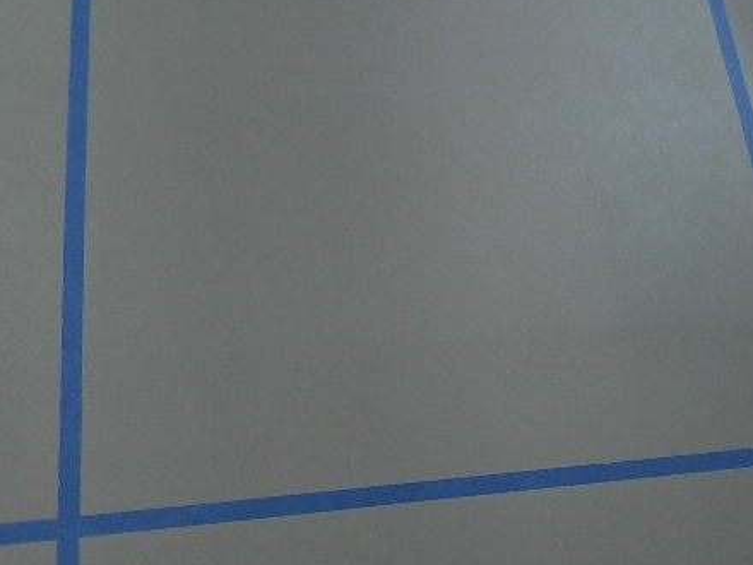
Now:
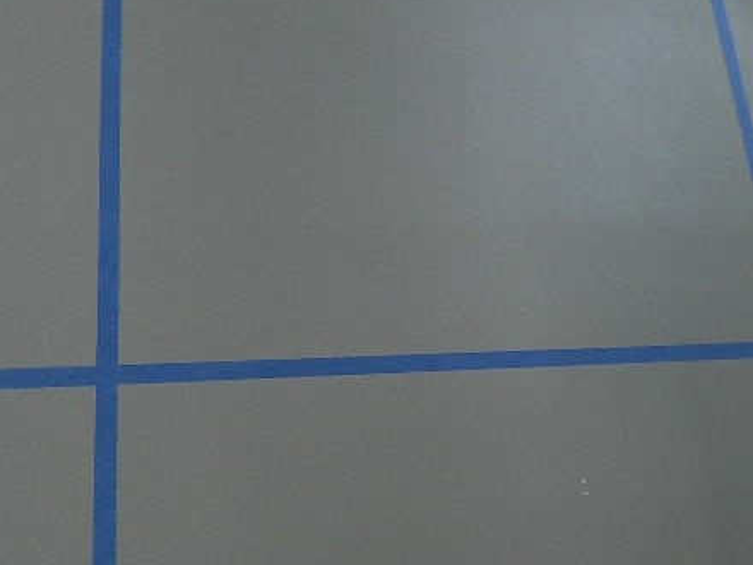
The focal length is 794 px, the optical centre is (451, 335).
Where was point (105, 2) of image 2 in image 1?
[67, 124]
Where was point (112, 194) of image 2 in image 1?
[73, 330]
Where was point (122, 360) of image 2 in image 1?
[84, 510]
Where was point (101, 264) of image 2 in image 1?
[63, 407]
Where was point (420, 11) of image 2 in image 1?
[399, 101]
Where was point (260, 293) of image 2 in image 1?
[229, 427]
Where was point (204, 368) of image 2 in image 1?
[170, 514]
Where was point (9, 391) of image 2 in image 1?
out of view
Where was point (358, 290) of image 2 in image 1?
[334, 416]
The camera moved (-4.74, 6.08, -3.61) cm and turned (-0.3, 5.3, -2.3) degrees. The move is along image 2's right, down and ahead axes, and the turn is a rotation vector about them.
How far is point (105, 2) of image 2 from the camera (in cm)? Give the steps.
Same point in image 1: (67, 124)
Lens distortion: small
With the camera's turn undone = (67, 124) rotated by (0.3, -5.3, 2.3) degrees = (-19, 91)
Shift in x = -19 - 105 = -124 px
Pixels from centre = -19 - 451 = -470 px
Depth = (focal length × move right - pixels from centre × move ahead) / shift = (794 × (-4.74) - (-470) × (-3.61)) / (-124) = (-3763.56 - 1696.7) / (-124) = -5460.26 / (-124) = 44.0 cm
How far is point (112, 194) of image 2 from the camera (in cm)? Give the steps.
Same point in image 1: (73, 330)
Lens distortion: small
With the camera's turn undone = (73, 330) rotated by (0.3, -5.3, 2.3) degrees = (-21, 308)
Shift in x = -21 - 112 = -133 px
Pixels from centre = -21 - 451 = -472 px
Depth = (focal length × move right - pixels from centre × move ahead) / shift = (794 × (-4.74) - (-472) × (-3.61)) / (-133) = (-3763.56 - 1703.92) / (-133) = -5467.48 / (-133) = 41.1 cm
